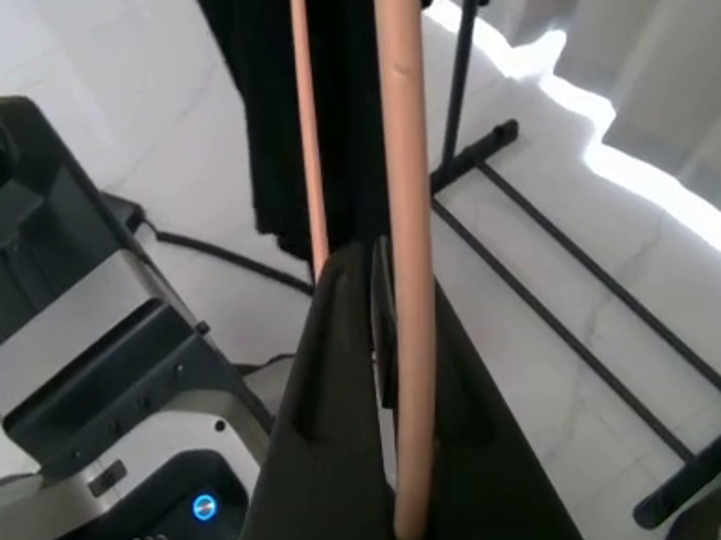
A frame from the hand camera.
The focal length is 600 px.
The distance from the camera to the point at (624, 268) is 1.21 m.
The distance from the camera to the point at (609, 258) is 1.22 m.
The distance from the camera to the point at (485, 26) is 1.48 m.
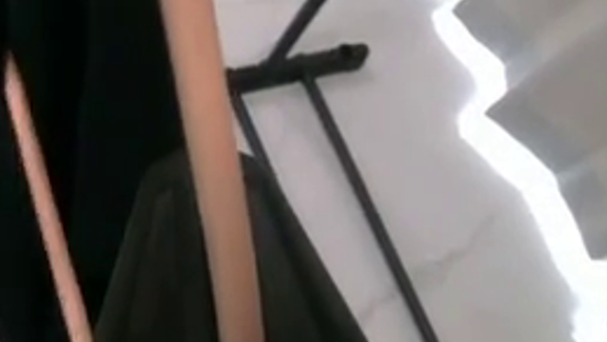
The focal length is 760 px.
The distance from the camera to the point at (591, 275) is 1.31 m.
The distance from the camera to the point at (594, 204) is 1.29 m.
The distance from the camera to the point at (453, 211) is 1.33 m.
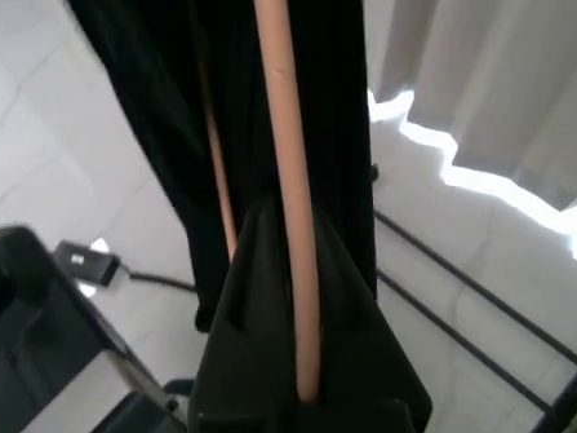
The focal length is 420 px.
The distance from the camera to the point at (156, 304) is 1.19 m.
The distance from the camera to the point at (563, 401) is 0.98 m.
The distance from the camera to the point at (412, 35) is 1.18 m.
